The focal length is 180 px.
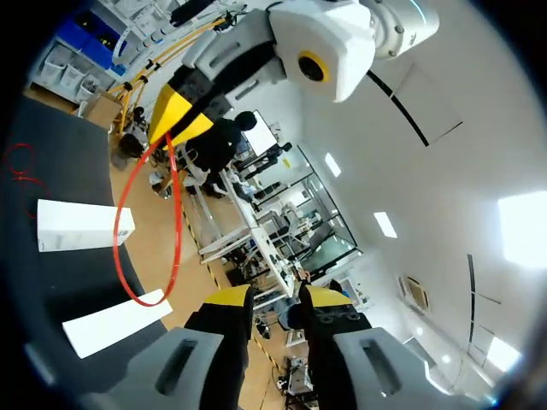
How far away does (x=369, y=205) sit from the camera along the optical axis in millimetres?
3614

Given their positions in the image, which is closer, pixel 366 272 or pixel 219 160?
pixel 219 160

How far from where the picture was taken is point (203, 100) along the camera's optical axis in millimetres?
114

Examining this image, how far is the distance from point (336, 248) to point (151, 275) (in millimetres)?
5770

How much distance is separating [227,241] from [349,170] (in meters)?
3.044

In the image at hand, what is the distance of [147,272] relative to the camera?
1093 millimetres

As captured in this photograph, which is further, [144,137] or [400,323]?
[400,323]

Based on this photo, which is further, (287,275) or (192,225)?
(192,225)

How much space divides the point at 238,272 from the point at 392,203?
2694 mm

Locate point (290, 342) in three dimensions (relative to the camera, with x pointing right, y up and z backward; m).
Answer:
(0.196, -2.181, -2.367)

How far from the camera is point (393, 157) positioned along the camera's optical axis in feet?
6.569

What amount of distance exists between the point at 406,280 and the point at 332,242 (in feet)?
10.423

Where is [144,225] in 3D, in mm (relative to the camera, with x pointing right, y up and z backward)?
(-1225, -145, -1309)

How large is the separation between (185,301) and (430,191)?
9.226 ft

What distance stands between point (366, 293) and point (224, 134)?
4.757m

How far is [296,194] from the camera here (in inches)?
236.36

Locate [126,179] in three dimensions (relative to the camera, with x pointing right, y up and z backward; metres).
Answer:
(-1.483, 0.288, -1.287)

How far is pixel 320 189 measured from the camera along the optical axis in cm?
594.0

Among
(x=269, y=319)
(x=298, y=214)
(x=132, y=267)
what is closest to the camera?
(x=132, y=267)

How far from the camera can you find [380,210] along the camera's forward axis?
319.3cm

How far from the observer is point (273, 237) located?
304.3 cm

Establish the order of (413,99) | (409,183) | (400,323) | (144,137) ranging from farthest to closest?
(400,323), (409,183), (144,137), (413,99)

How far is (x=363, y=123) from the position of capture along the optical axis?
7.308 feet
